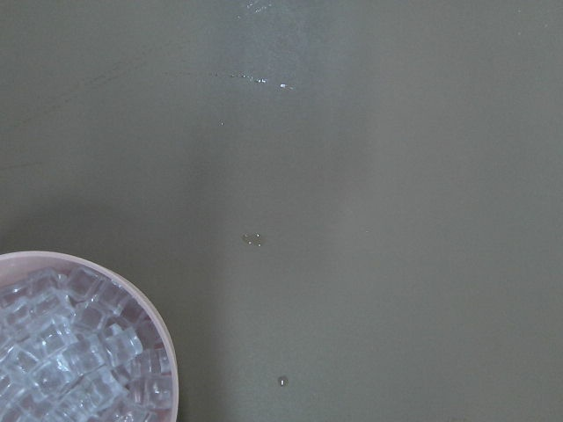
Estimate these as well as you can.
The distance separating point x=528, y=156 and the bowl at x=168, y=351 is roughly 38.1 cm.
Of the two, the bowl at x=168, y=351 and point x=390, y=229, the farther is point x=390, y=229.
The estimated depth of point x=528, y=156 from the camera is 40.7 cm.
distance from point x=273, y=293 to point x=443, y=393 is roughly 18.7 cm
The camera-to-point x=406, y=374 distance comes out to 38.4 cm.
